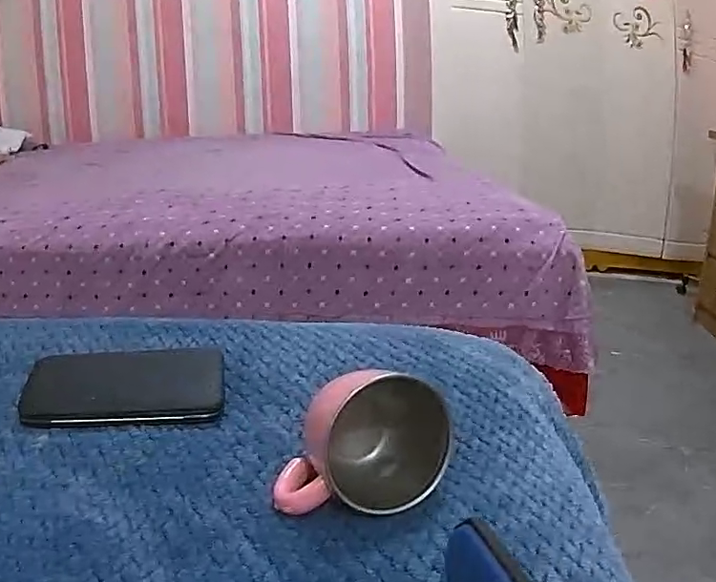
The camera is separated from point (455, 179) by 1.44 m.
Relative to the camera, point (201, 128) sits at a depth of 2.84 m.
Point (442, 179) sits 1.43 m from the camera.
The image puts point (107, 214) at a depth of 1.09 m.
Ranking point (389, 46) and point (445, 82) by depth, the farther comes out as point (389, 46).
Point (455, 179) and point (389, 46) are 1.65 m apart.
From point (445, 82) to point (442, 179) it is 1.04 m.
Point (12, 371) lies at roughly 0.42 m from the camera.
